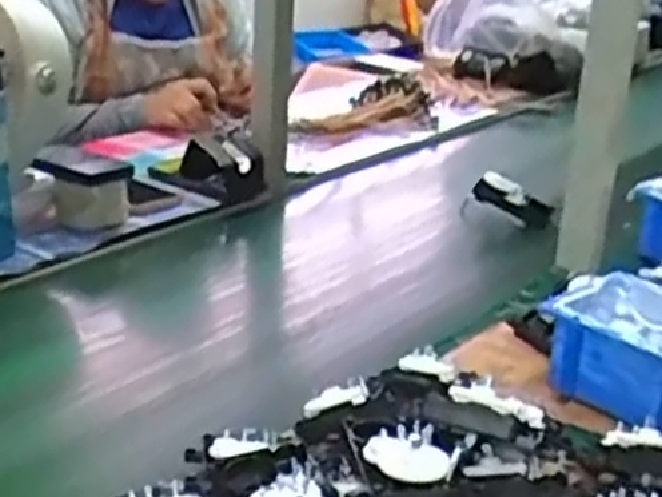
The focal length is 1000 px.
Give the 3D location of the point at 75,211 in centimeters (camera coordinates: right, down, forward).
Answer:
(-31.1, -4.5, 120.9)

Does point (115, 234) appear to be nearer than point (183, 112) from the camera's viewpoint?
Yes

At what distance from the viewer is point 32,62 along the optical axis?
1.15 m

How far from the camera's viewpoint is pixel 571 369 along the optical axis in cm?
84.2

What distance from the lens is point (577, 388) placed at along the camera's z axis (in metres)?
0.85

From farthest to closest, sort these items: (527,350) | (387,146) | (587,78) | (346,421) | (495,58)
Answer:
(495,58) → (387,146) → (587,78) → (527,350) → (346,421)

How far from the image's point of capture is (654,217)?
1.19m

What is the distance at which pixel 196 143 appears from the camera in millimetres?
1360

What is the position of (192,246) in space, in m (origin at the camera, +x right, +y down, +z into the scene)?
(-0.180, -0.003, 1.299)

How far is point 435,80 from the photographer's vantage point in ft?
7.34

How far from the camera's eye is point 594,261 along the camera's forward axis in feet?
3.72

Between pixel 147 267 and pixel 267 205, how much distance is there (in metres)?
0.21

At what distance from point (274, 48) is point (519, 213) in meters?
0.40

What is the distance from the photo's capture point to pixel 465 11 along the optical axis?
2656mm

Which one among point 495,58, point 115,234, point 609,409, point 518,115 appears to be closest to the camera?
point 609,409

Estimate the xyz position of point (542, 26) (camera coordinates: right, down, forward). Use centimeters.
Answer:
(51.7, -54.4, 248.9)

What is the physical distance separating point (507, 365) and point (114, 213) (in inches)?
21.75

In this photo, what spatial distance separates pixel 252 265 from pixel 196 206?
0.377 ft

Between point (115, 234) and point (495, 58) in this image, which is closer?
point (115, 234)

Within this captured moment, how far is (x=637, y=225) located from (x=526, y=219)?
0.14 m

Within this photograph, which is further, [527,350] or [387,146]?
[387,146]

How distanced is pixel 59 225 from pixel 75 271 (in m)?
0.09

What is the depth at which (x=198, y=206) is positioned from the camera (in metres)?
1.33
